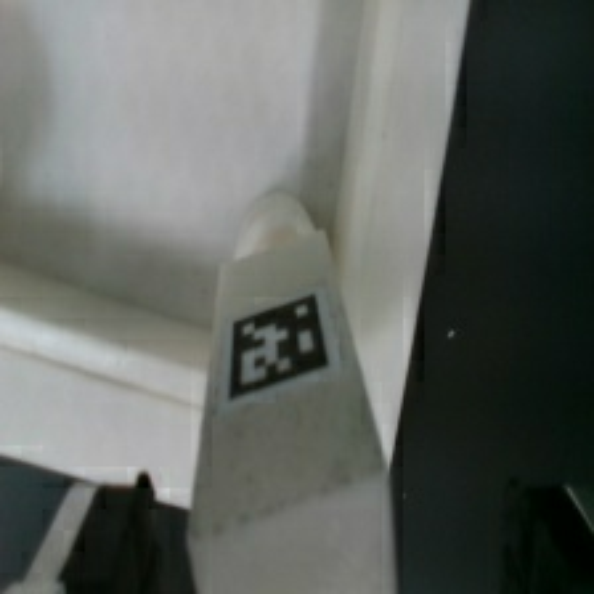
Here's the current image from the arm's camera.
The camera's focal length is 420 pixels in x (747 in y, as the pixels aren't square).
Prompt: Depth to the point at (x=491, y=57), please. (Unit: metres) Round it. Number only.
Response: 0.16

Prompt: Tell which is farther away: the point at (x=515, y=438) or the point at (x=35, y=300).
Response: point at (x=515, y=438)

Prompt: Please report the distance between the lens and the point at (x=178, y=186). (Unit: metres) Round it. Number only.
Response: 0.15

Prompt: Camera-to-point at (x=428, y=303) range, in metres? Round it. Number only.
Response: 0.17

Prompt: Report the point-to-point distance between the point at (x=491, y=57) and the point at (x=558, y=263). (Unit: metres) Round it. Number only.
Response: 0.06

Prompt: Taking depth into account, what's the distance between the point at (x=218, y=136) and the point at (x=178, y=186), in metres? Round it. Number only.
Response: 0.02

